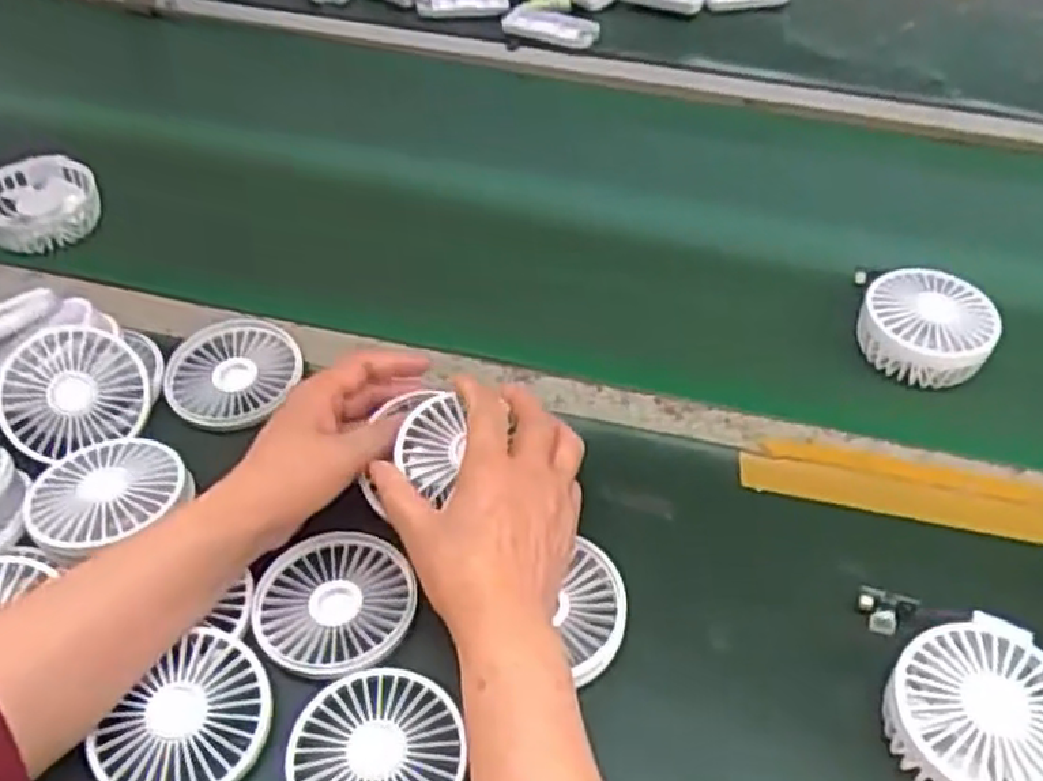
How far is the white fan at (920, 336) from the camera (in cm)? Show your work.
Edge pixels: (856, 328), (1002, 328)
Real size ≈ 10.3 cm
Size in pixels = 1002 - 856 = 146 px
Focal length ≈ 950 px
Distance = focal length · real size / size in pixels = 950 · 10.3 / 146 = 67.0 cm
